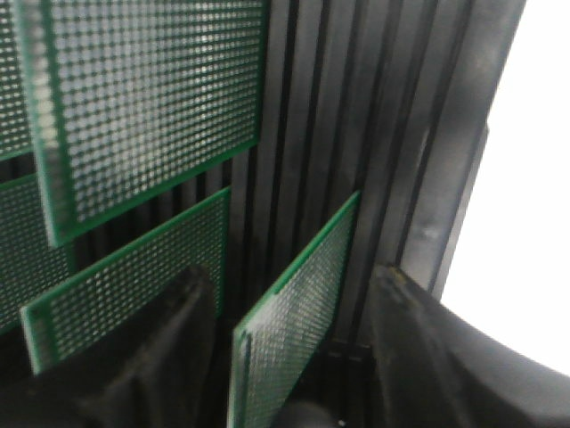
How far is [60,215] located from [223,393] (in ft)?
0.359

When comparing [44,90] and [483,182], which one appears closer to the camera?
[44,90]

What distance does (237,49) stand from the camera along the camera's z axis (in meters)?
0.124

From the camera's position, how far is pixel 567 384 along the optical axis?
65 millimetres

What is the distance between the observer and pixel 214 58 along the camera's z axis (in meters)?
0.116

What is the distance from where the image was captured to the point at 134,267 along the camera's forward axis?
5.06 inches

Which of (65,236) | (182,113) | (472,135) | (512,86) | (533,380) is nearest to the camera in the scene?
(533,380)

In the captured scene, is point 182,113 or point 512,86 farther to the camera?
point 512,86

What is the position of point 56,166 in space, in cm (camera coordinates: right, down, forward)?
(-4.3, -0.5, 8.3)

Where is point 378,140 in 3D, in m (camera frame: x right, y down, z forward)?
(0.030, -0.017, 0.140)

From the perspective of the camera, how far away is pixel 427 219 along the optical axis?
0.151 metres

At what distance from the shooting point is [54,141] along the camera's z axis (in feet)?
0.267

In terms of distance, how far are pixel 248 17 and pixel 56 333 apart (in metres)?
0.098

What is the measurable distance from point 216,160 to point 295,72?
0.120ft

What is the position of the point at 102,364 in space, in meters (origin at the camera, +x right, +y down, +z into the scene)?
(-0.030, 0.028, 0.073)

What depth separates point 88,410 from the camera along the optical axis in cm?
6.1

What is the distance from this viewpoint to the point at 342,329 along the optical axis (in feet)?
0.590

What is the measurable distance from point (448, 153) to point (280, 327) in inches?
2.96

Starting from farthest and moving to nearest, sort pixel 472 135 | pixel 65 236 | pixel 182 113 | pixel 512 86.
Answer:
1. pixel 512 86
2. pixel 472 135
3. pixel 182 113
4. pixel 65 236

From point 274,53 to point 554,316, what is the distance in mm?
156

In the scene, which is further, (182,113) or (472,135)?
(472,135)

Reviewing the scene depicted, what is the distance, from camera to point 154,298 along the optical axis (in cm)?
9.9

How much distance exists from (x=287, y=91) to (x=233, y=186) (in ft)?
0.130
